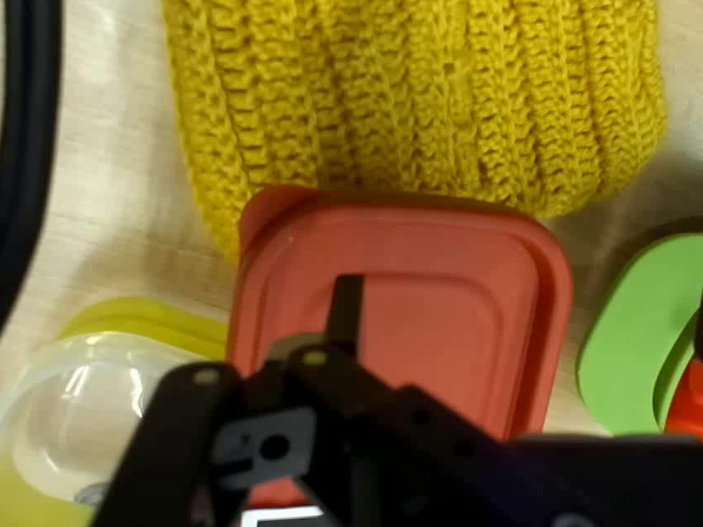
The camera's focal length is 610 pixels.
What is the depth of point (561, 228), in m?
0.302
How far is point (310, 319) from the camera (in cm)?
19.6
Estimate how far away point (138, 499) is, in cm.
8.0
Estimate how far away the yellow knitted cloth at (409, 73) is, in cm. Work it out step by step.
Physical size ≈ 19.4 cm
Edges: (177, 99), (656, 47)
Size in the image = √((656 - 177)² + (99 - 47)²) = 482 px
Depth = focal length · physical size / size in the image = 610 · 19.4 / 482 = 24.6 cm
